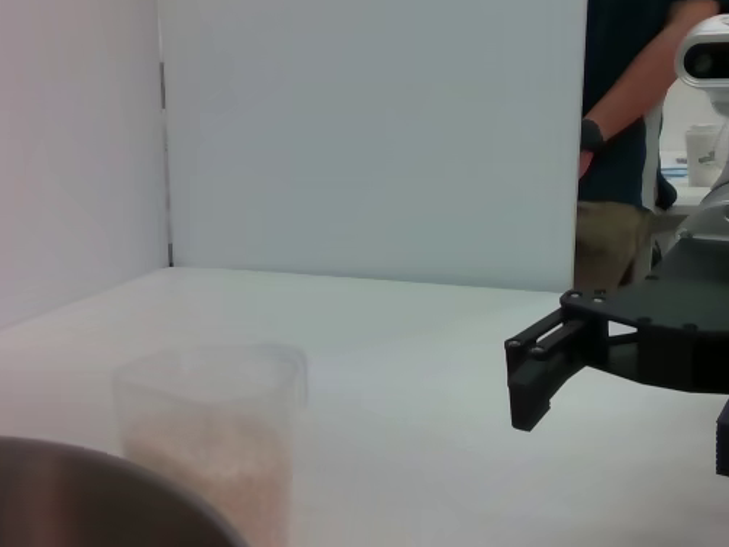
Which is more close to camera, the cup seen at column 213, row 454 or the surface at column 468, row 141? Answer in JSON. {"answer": "cup seen at column 213, row 454"}
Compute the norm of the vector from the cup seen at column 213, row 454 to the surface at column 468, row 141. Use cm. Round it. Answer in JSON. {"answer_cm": 50}
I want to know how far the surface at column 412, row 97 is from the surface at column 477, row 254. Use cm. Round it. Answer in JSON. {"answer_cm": 15}
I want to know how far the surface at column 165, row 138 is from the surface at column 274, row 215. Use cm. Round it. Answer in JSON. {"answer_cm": 13}
